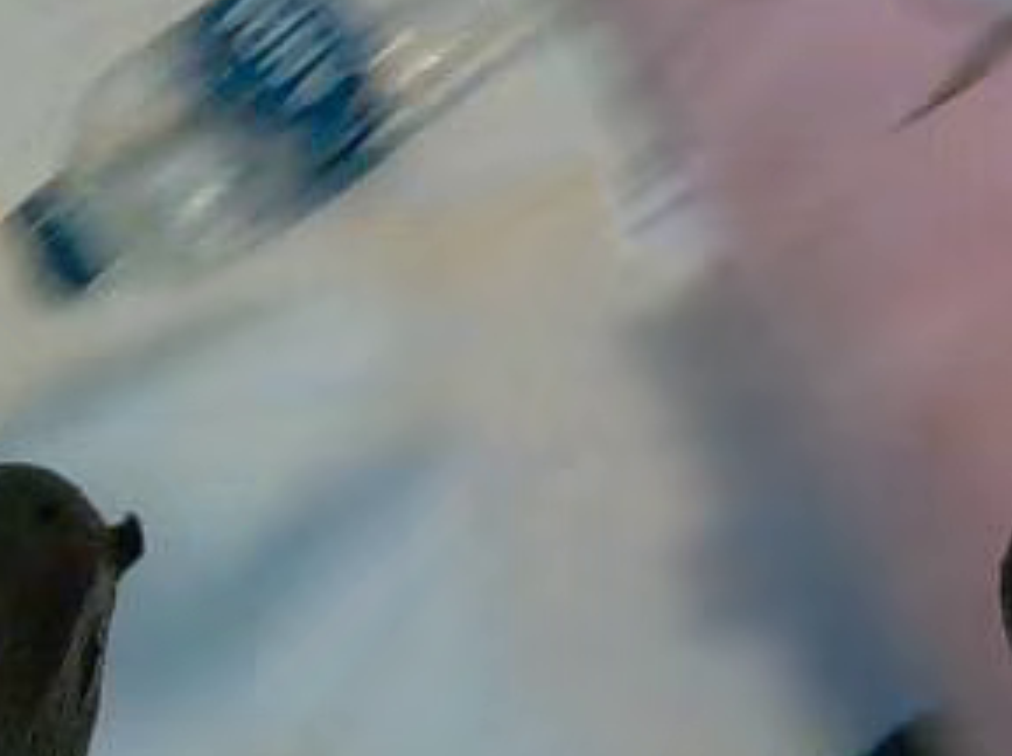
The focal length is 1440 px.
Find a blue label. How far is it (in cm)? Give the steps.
Position in the image: (281, 47)
Edges: (234, 114), (359, 25)
Size in the image = √((359 - 234)² + (114 - 25)²) = 153 px
True size ≈ 4.6 cm
Distance from the camera = focal length · true size / size in the image = 1440 · 4.6 / 153 = 43.3 cm
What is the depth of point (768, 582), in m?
0.30
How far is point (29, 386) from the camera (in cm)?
38.8
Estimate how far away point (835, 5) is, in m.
0.23
